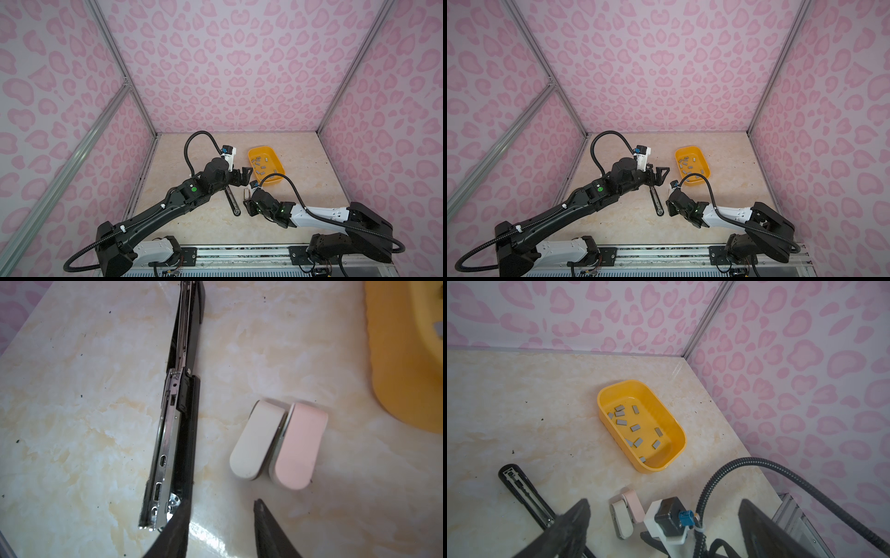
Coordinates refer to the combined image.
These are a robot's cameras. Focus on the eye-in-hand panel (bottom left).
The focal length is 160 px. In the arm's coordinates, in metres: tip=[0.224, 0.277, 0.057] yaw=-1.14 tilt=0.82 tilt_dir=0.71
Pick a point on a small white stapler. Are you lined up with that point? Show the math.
Small white stapler: at (256, 441)
Where the gripper would land if it went straight down: (234, 496)
Error right in the image ≈ 0.025 m
Error up in the image ≈ 0.039 m
Image right, in the arm's axes = (cos(yaw), sin(yaw)) = (cos(-1.14), sin(-1.14)) = (0.418, -0.909)
Image up, in the arm's axes = (-sin(yaw), cos(yaw)) = (0.909, 0.418)
Move = error right * image right + error up * image up = 0.025 * (0.418, -0.909) + 0.039 * (0.909, 0.418) = (0.046, -0.006) m
New position = tip + move = (0.224, 0.277) + (0.046, -0.006) = (0.270, 0.271) m
Length of the move = sqrt(0.046^2 + (-0.006)^2) = 0.046 m
Lined up (within 0.02 m)? 0.046 >= 0.02, so no
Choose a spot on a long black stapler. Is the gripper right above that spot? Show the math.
Long black stapler: at (177, 424)
Where the gripper would land if it went straight down: (234, 496)
Error right in the image ≈ -0.049 m
Error up in the image ≈ 0.060 m
Image right, in the arm's axes = (cos(yaw), sin(yaw)) = (cos(-1.14), sin(-1.14)) = (0.418, -0.909)
Image up, in the arm's axes = (-sin(yaw), cos(yaw)) = (0.909, 0.418)
Move = error right * image right + error up * image up = -0.049 * (0.418, -0.909) + 0.060 * (0.909, 0.418) = (0.034, 0.070) m
New position = tip + move = (0.224, 0.277) + (0.034, 0.070) = (0.258, 0.347) m
Length of the move = sqrt(0.034^2 + 0.070^2) = 0.078 m
Lined up (within 0.02 m)? 0.078 >= 0.02, so no
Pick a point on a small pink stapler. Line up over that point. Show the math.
Small pink stapler: at (297, 446)
Where the gripper would land if it went straight down: (234, 496)
Error right in the image ≈ 0.051 m
Error up in the image ≈ 0.035 m
Image right, in the arm's axes = (cos(yaw), sin(yaw)) = (cos(-1.14), sin(-1.14)) = (0.418, -0.909)
Image up, in the arm's axes = (-sin(yaw), cos(yaw)) = (0.909, 0.418)
Move = error right * image right + error up * image up = 0.051 * (0.418, -0.909) + 0.035 * (0.909, 0.418) = (0.053, -0.032) m
New position = tip + move = (0.224, 0.277) + (0.053, -0.032) = (0.277, 0.245) m
Length of the move = sqrt(0.053^2 + (-0.032)^2) = 0.062 m
Already lined up (within 0.02 m)? 0.062 >= 0.02, so no
